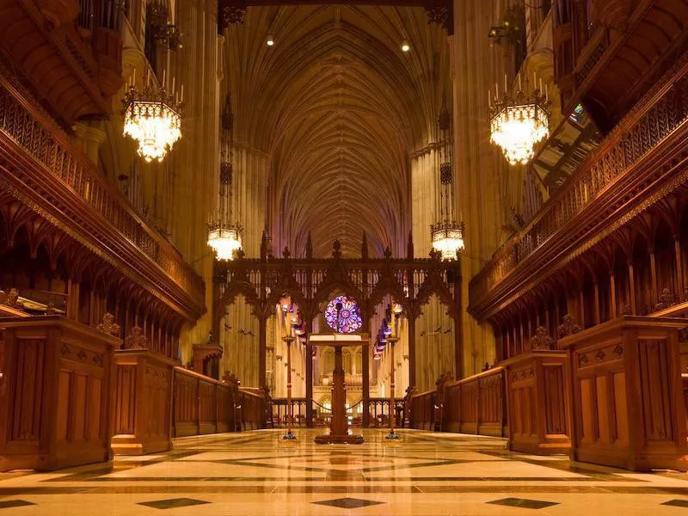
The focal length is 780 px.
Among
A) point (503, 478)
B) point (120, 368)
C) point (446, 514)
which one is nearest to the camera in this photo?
point (446, 514)

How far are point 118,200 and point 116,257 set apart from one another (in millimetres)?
960

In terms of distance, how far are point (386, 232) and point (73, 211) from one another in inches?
1530

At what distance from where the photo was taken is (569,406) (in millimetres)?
6441

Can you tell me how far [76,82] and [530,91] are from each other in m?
9.92

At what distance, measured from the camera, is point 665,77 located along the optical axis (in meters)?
8.69

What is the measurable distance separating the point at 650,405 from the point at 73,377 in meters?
4.19

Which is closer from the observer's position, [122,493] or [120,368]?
[122,493]

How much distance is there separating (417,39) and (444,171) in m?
5.48

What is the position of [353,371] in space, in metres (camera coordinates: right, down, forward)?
(0.77, 8.83, 60.47)

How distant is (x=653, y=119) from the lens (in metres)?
9.02

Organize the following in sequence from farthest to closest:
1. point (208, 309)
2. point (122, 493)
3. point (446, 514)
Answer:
point (208, 309), point (122, 493), point (446, 514)

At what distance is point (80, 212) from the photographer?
35.7 ft

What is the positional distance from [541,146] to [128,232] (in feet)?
26.2

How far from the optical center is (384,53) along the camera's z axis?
103ft

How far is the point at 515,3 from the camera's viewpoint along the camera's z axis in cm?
1867

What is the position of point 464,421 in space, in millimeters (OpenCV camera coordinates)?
(2470, 3349, 15945)

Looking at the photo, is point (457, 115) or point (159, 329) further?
point (457, 115)

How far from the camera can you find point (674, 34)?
10.1 m

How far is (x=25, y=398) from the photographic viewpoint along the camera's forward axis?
5.50 m

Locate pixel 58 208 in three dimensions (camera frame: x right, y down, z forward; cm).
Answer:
(-373, -65, 1019)

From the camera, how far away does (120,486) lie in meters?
4.40
